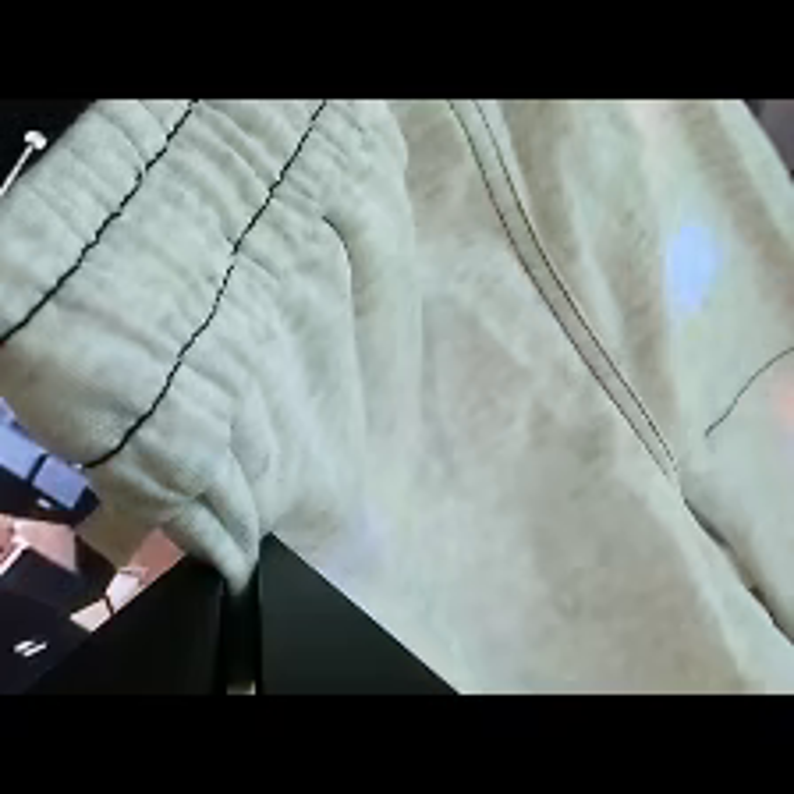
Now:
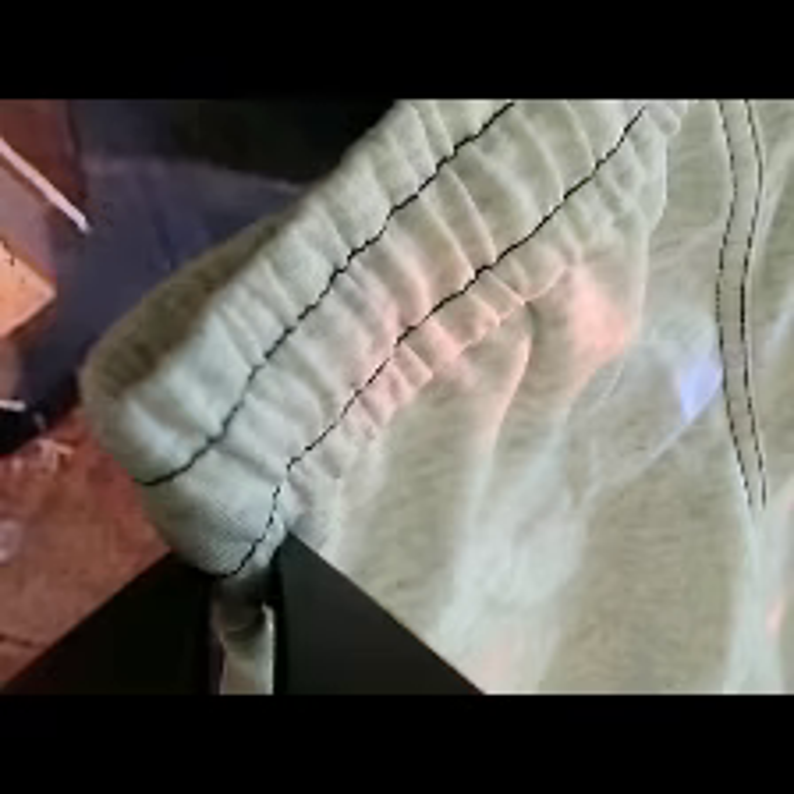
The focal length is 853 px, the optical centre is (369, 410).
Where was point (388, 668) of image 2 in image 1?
on the gripper
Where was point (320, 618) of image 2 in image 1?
on the gripper
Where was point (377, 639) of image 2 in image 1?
on the gripper
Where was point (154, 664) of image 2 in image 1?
on the gripper
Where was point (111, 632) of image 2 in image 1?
on the gripper
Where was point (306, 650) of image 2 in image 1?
on the gripper
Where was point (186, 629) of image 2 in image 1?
on the gripper
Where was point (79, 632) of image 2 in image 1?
on the gripper
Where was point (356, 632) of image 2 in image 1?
on the gripper
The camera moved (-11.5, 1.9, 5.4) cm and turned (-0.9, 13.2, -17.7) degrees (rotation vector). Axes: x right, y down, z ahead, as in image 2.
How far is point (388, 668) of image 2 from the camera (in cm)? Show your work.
Match in image 1: it moves with the camera, so can't triangulate
Depth ≈ 10.6 cm
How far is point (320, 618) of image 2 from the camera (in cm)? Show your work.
Match in image 1: it moves with the camera, so can't triangulate
Depth ≈ 12.0 cm
